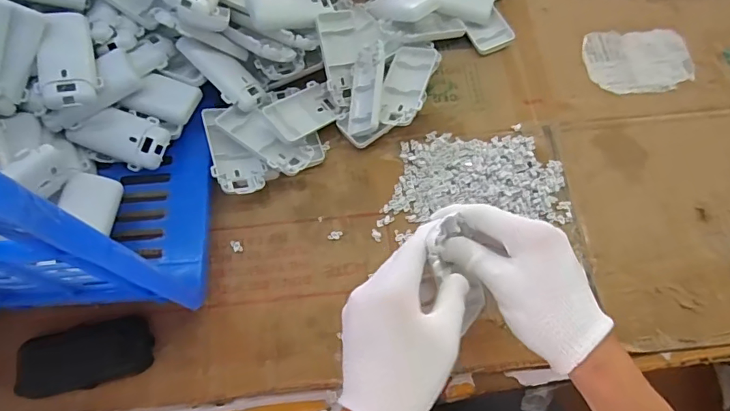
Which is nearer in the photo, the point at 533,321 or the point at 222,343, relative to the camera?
the point at 533,321

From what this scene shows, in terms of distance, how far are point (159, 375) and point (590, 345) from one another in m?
0.35

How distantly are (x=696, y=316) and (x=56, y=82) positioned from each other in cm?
60.0

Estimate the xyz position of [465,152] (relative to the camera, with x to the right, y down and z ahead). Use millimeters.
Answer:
(103, -54, 484)

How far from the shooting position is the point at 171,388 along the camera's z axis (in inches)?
16.31

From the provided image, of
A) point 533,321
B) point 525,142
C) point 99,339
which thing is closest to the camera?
point 533,321

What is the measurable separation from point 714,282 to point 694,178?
0.341 feet

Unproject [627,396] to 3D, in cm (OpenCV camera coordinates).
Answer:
(16.4, 11.9, 29.5)

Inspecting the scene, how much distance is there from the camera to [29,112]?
1.396 ft

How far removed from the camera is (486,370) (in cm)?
41.7

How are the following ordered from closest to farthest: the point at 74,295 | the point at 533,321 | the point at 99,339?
the point at 533,321 → the point at 74,295 → the point at 99,339

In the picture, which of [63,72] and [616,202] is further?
[616,202]

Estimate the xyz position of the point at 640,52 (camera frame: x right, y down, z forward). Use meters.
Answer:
(0.308, -0.170, 0.526)

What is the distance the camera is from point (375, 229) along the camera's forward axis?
0.47 m

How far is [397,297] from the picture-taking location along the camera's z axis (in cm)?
31.4

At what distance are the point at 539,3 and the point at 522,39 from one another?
58mm

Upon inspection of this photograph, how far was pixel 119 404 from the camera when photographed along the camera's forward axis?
413mm

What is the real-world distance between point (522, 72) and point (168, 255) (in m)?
0.41

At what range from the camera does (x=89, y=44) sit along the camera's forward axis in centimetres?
42.8

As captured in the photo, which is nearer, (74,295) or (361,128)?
(74,295)

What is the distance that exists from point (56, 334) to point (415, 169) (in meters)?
0.36

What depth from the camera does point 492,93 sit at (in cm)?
51.3

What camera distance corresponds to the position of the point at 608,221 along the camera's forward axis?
0.46 metres
